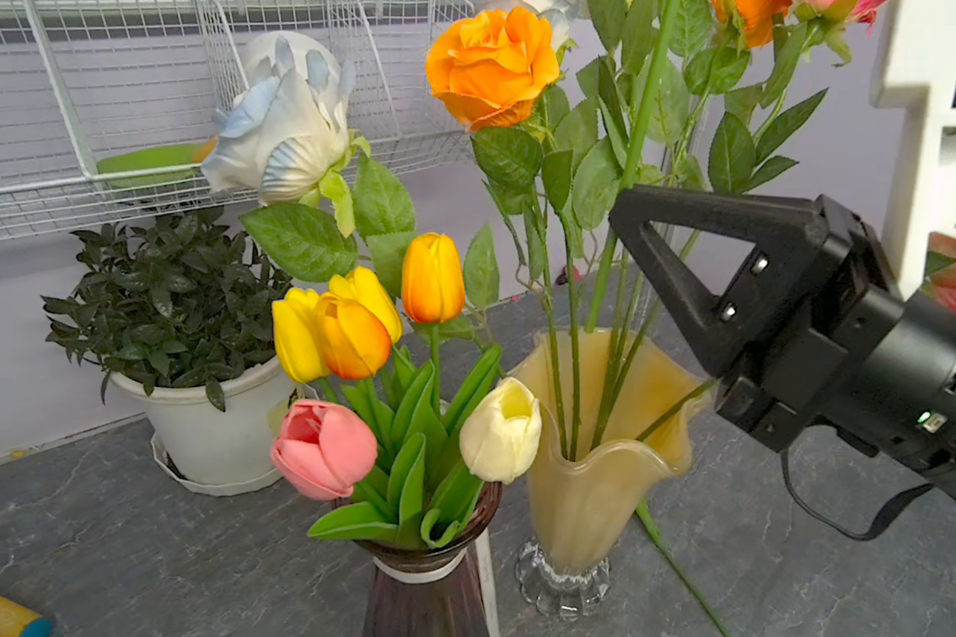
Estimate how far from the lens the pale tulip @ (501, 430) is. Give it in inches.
9.1 inches

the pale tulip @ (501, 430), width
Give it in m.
0.040 metres

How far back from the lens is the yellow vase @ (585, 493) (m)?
0.383 metres

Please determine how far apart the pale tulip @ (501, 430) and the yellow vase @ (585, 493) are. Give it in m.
0.167 metres

